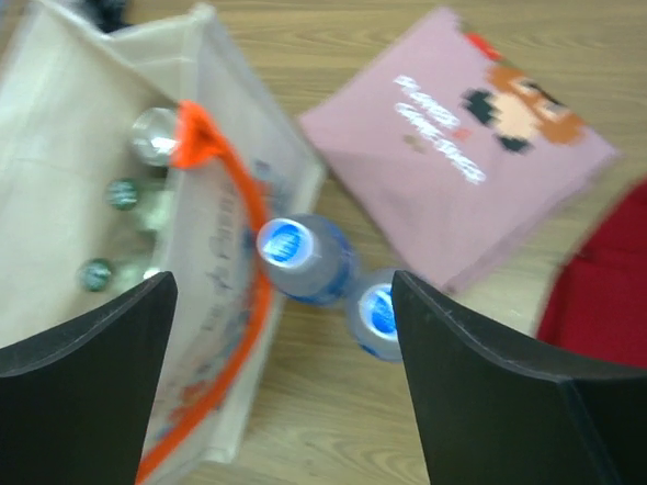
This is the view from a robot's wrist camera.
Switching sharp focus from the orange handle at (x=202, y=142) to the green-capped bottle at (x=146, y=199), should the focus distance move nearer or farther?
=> farther
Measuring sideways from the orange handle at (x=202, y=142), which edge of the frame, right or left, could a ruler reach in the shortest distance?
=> left
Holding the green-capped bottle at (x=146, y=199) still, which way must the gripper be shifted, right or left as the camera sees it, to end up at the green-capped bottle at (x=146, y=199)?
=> left
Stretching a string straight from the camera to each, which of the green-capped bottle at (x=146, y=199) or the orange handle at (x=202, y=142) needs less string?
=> the orange handle
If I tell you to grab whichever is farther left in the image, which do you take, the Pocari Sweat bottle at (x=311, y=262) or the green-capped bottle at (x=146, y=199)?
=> the green-capped bottle
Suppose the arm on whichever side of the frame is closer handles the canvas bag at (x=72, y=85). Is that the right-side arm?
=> no
